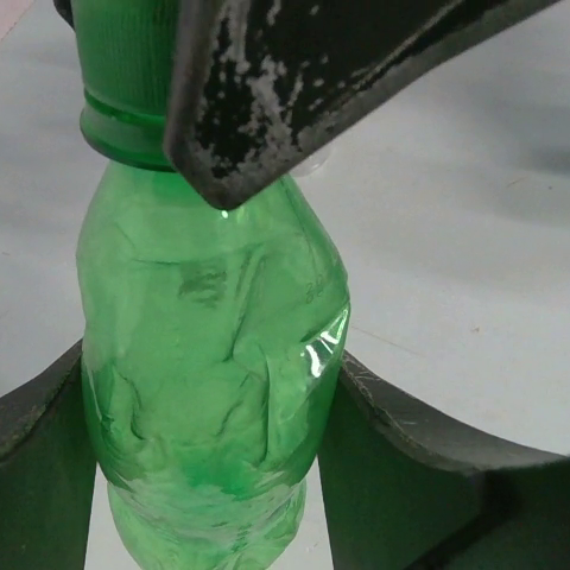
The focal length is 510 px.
### In a left-right flipped copy of this picture, which side would the green bottle @ (213, 285) be on relative to the green cap @ (125, 29), right or left?
left

### In a horizontally flipped copy of this image, which side of the green bottle @ (213, 285) would the green cap @ (125, 29) be on, left or right?
right

